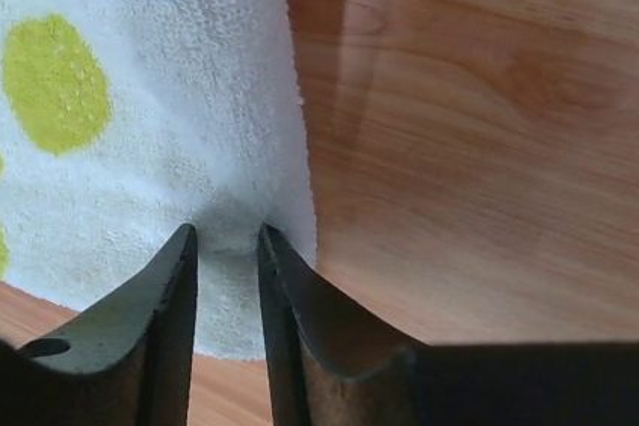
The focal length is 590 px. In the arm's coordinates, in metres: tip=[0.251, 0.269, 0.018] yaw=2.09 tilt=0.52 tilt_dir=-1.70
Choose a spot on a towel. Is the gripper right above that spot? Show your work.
Towel: at (26, 52)
Going straight down, the gripper lands at: (229, 243)
Error right in the image ≈ -0.046 m
Error up in the image ≈ 0.047 m
Image right, in the arm's axes = (cos(yaw), sin(yaw)) = (cos(2.09), sin(2.09)) = (-0.496, 0.868)
Image up, in the arm's axes = (-sin(yaw), cos(yaw)) = (-0.868, -0.496)
Move = error right × image right + error up × image up = -0.046 × (-0.496, 0.868) + 0.047 × (-0.868, -0.496) = (-0.018, -0.063) m
Target = tip + move = (0.251, 0.269) + (-0.018, -0.063) = (0.233, 0.206) m
Length of the move = √((-0.018)² + (-0.063)²) = 0.066 m
Lined up (within 0.02 m)? 0.066 ≥ 0.02, so no
